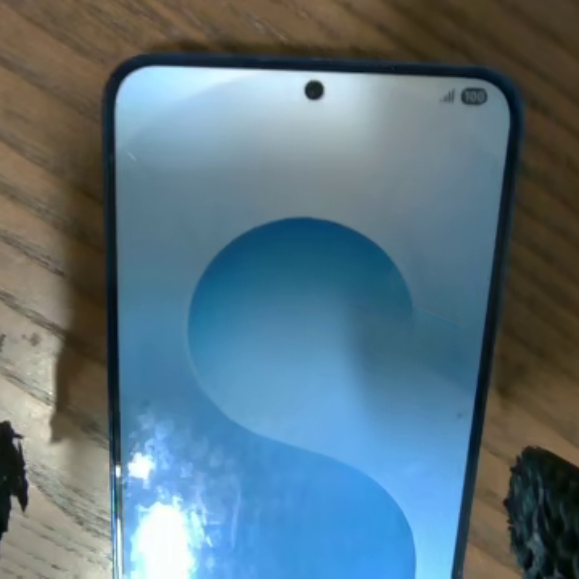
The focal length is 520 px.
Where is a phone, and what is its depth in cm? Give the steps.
Position in the image: (312, 174)
Edges: (110, 317), (497, 317)
Span in the image = 497 − 110 = 387 px
True span ≈ 7.6 cm
Distance from the camera = focal length × true span / span in the image = 520 × 7.6 / 387 = 10.2 cm
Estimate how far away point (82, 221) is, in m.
0.104
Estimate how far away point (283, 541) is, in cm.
11.2
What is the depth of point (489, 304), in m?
0.103
